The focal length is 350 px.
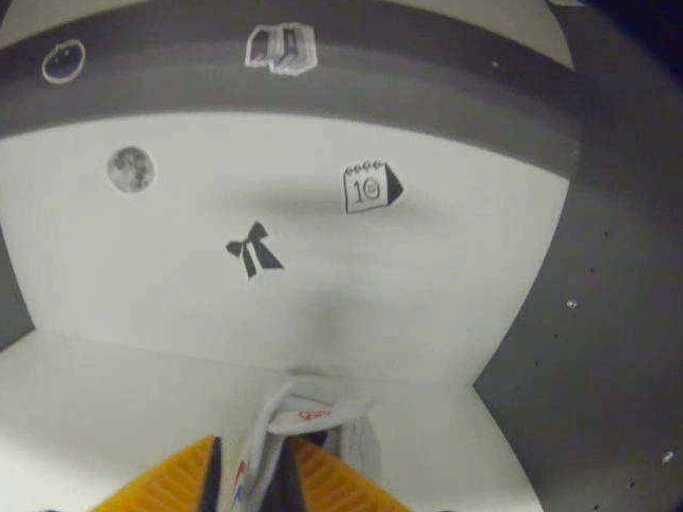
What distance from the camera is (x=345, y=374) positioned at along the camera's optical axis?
0.30m

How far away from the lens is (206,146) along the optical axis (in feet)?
0.67

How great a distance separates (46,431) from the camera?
135 millimetres

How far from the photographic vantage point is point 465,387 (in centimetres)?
31.4

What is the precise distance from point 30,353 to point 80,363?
67 mm

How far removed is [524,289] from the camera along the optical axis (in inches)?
10.55

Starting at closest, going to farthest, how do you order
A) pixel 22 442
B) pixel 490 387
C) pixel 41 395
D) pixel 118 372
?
pixel 22 442
pixel 41 395
pixel 118 372
pixel 490 387

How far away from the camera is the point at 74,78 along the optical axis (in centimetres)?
16.0

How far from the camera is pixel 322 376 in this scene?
0.979 feet

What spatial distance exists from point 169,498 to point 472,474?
0.747 ft

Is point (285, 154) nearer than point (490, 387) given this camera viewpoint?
Yes

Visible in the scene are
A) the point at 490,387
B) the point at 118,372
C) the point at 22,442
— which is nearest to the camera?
the point at 22,442

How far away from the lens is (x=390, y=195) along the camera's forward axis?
229 mm

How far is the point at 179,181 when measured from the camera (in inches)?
8.29

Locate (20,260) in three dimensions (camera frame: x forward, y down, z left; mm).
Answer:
(215, -12, 301)

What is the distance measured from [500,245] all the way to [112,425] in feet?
1.09

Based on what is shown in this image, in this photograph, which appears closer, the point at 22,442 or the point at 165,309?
the point at 22,442

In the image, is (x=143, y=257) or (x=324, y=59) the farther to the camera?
(x=143, y=257)

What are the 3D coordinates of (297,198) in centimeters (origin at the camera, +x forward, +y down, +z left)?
(22.5, -4.4, 2.8)

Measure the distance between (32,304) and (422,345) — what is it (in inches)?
15.67

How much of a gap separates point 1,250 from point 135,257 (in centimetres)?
15.8

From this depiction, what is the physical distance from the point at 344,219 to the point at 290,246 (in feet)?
0.15

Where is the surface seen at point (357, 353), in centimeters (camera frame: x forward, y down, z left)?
(28.8, 9.6, -1.7)
